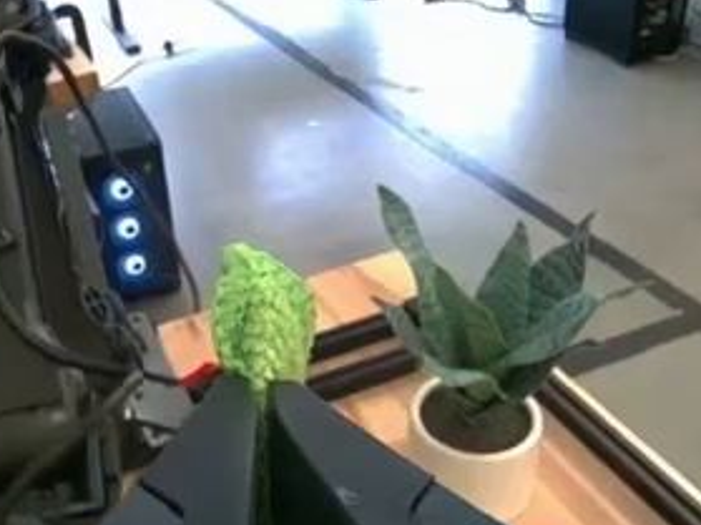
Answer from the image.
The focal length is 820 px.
How far off is the point at (x=649, y=146) from whoever took this picture? Round it. 3.1m from the camera.
Straight-line distance, the point at (x=548, y=197) to the point at (x=682, y=149)? Round it. My estimate is 0.6m.
Report the depth value at the point at (x=689, y=249). Round it. Somewhere near 2.5m.
Please report the distance between the lens and the point at (x=694, y=425). Round it. 1.9m.
I need to know which of the point at (x=548, y=197) and the point at (x=239, y=139) is farther from the camera. I think the point at (x=239, y=139).
How far is the point at (x=584, y=194) from me, looking through this camera? Round it. Depth: 2.8m.
Give me the range from the camera to the point at (x=682, y=149). Round it. Its depth is about 3.0m.
